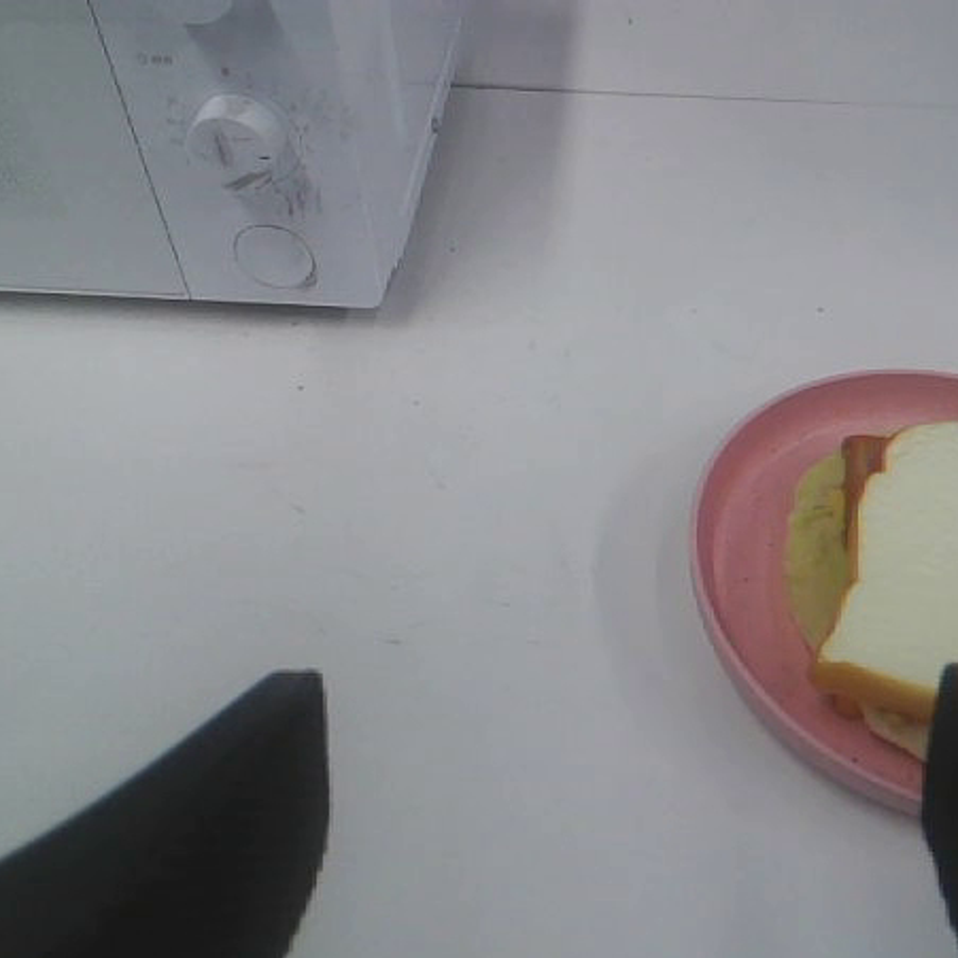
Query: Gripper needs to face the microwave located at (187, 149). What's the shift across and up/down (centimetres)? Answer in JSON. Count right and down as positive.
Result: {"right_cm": -18.1, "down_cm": -3.6}
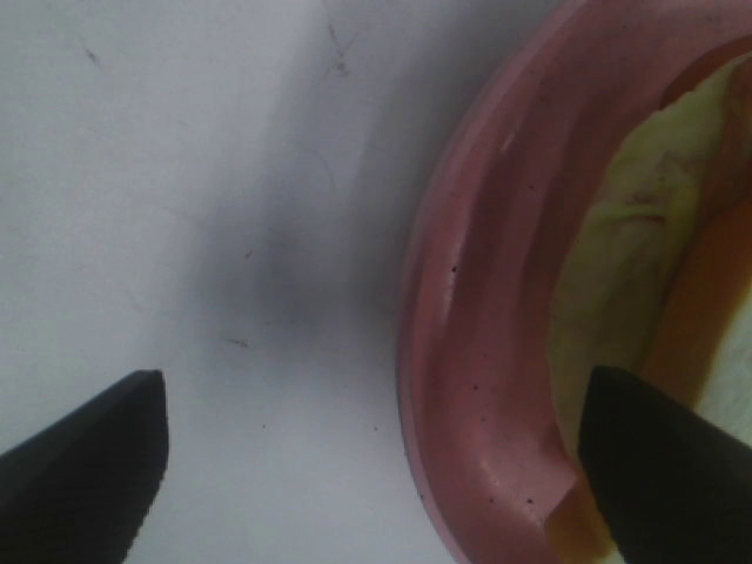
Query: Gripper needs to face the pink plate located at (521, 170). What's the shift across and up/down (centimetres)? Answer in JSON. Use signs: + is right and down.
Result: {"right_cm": 4.1, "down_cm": -3.8}
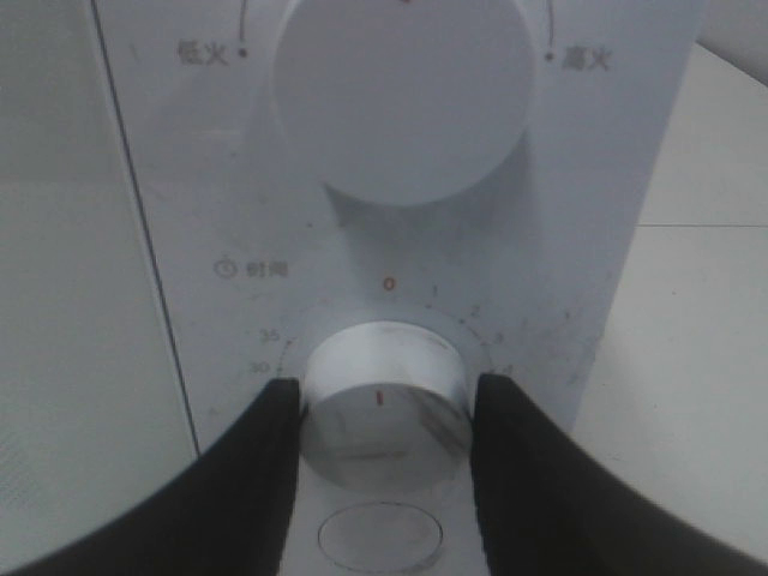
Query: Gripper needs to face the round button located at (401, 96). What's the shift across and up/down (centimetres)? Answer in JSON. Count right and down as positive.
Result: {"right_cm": 0.2, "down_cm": -6.4}
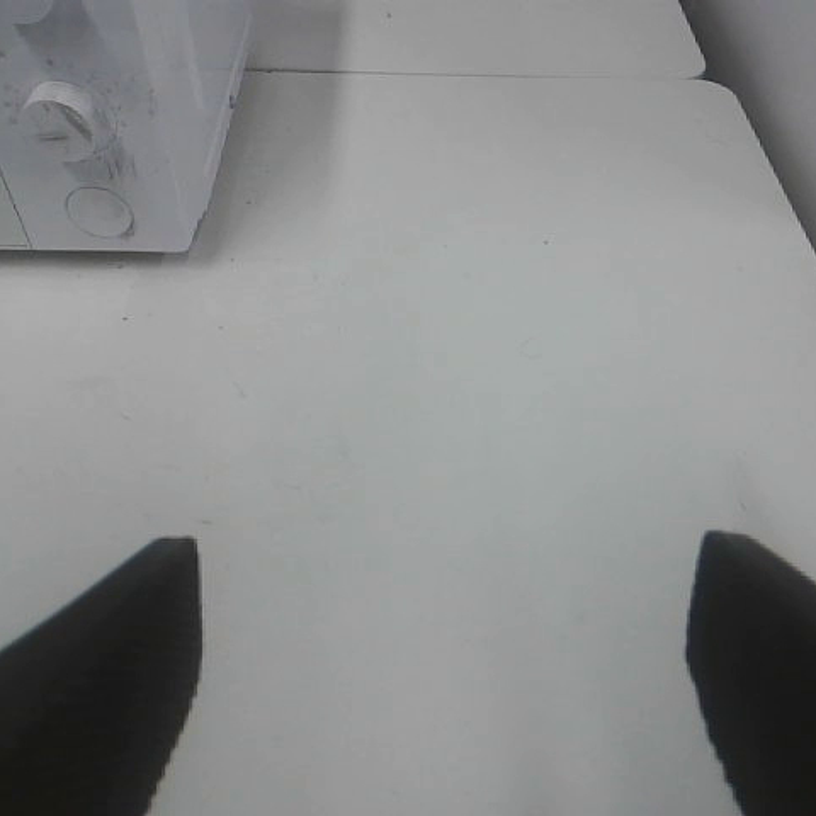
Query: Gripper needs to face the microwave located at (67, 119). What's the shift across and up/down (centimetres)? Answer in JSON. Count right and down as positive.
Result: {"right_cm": -18.1, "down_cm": -3.9}
